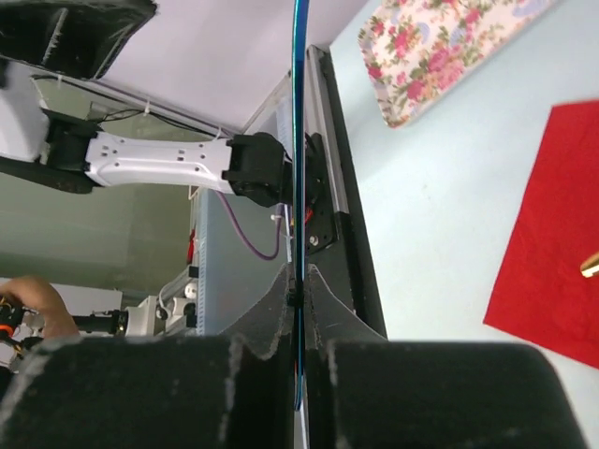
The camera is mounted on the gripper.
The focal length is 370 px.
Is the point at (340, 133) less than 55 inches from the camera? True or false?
true
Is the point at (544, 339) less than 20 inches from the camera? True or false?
true
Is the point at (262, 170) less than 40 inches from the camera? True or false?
true
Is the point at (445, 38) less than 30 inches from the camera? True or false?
true
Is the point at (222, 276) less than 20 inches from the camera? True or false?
false
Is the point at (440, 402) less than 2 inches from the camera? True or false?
true
